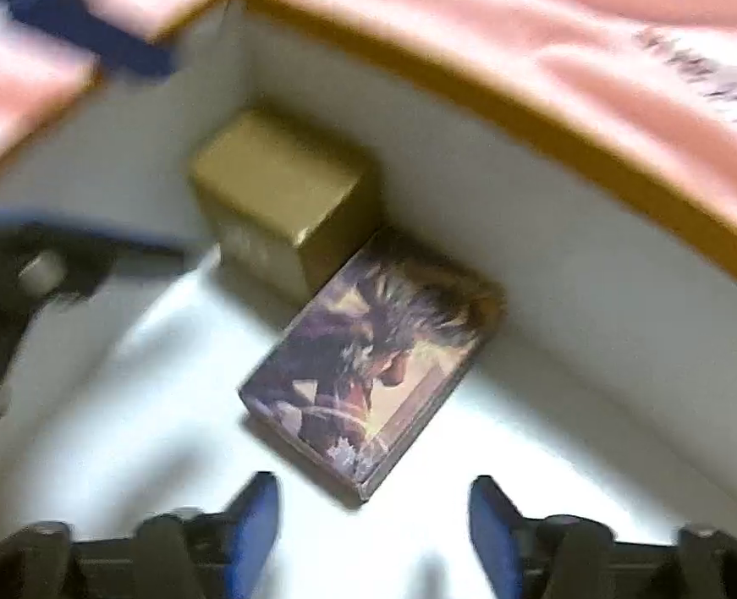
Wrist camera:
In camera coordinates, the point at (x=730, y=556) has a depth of 2.9 in.
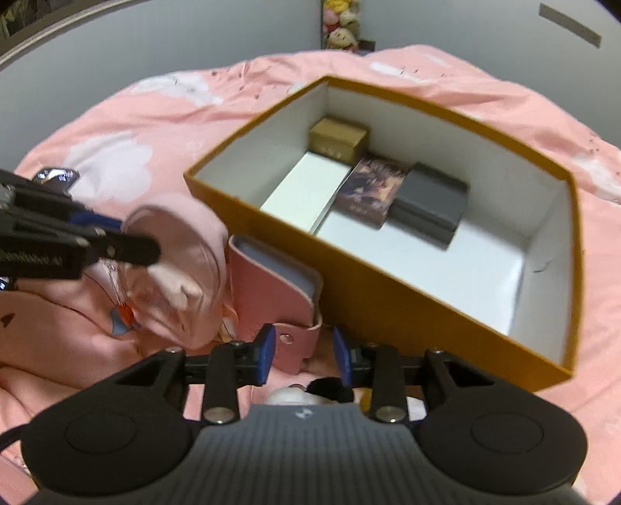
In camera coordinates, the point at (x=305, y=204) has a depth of 11.4 in.
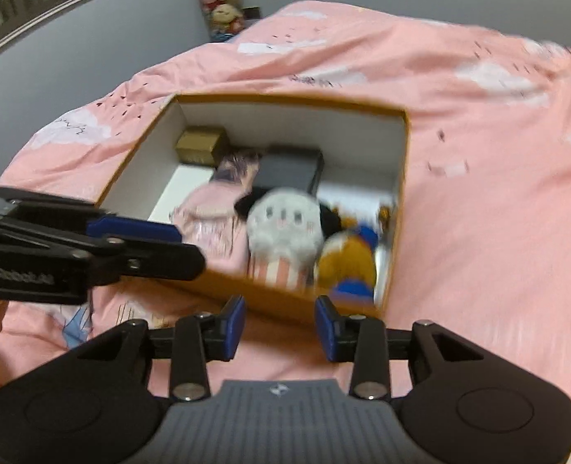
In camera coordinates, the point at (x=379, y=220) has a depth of 12.9 in.
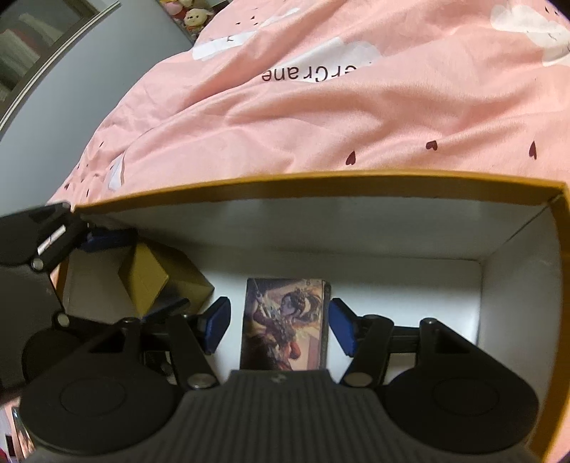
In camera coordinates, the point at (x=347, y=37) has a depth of 9.4 in.
